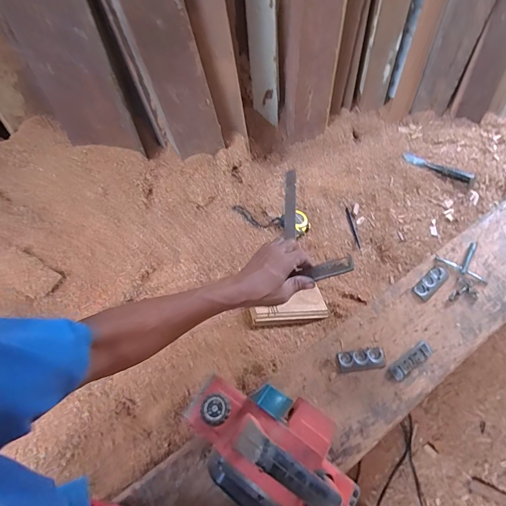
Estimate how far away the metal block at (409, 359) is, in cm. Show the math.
Edges: (389, 378), (429, 345)
True size across the view ≈ 9.1 cm
Apparent size = √((429 − 389)² + (378 − 345)²) = 52 px
Focal length ≈ 360 px
Distance from the camera = focal length × true size / apparent size = 360 × 9.1 / 52 = 63.0 cm
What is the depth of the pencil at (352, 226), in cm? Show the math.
Edges: (347, 207), (360, 250)
True size across the view ≈ 12.1 cm
Apparent size = √((360 − 347)² + (250 − 207)²) = 45 px
Distance from the camera = focal length × true size / apparent size = 360 × 12.1 / 45 = 96.8 cm
